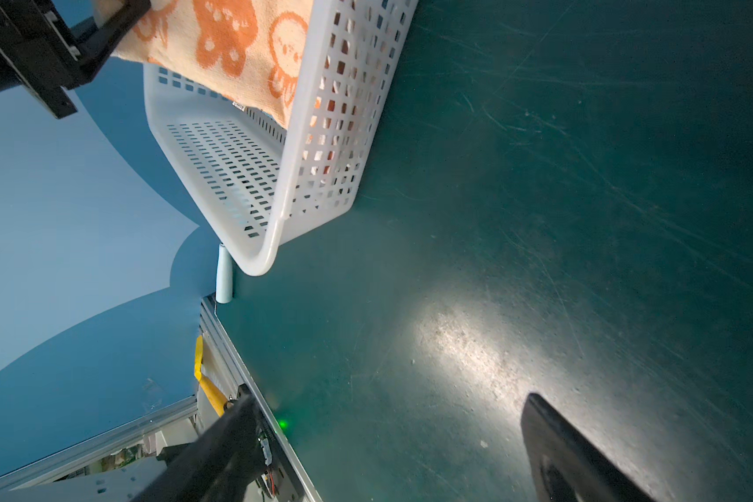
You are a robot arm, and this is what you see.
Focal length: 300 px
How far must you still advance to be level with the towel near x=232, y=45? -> Around 23.5 cm to go.
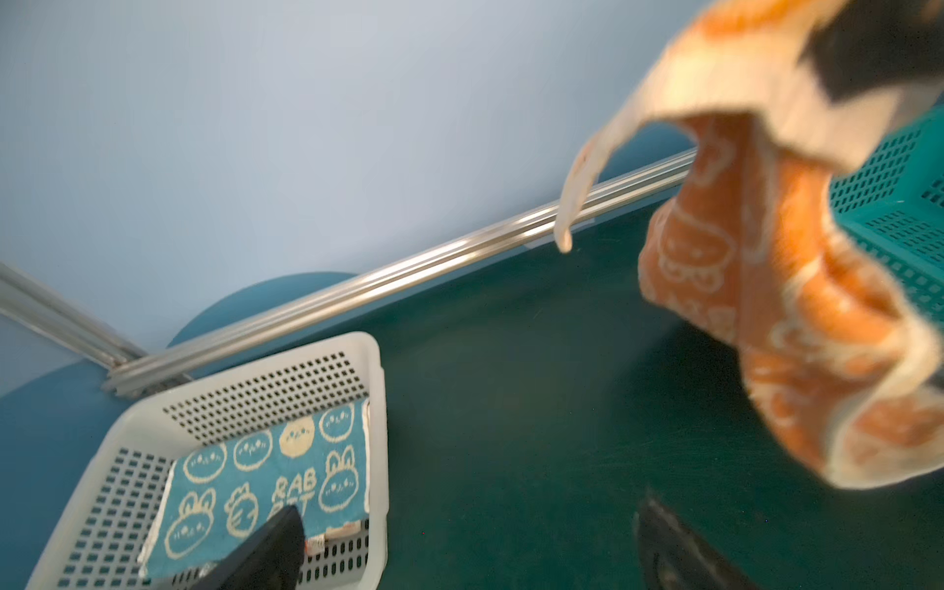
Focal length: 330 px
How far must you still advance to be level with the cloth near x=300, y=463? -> Around 20.6 cm to go.
